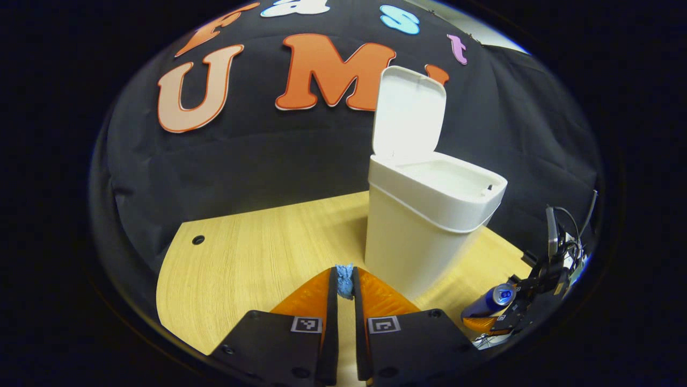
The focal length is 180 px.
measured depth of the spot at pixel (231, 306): 25.5 cm
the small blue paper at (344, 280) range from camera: 12.2 cm
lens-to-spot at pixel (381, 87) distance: 22.9 cm
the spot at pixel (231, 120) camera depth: 37.6 cm
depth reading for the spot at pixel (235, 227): 51.2 cm
